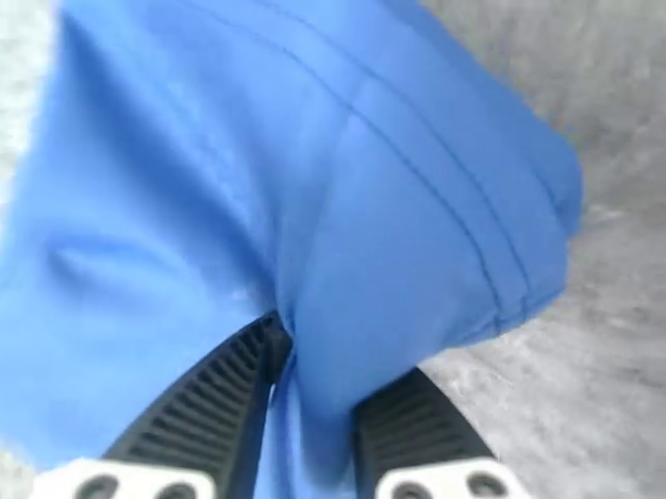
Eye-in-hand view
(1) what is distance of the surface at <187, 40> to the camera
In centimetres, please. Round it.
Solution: 12 centimetres
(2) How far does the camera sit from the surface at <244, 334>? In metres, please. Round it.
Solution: 0.12 metres
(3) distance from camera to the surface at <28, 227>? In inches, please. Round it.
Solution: 6 inches
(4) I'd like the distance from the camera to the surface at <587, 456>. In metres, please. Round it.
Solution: 0.15 metres
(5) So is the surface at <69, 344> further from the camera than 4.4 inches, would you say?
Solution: yes
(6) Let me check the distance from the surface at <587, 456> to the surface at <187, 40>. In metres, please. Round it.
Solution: 0.17 metres
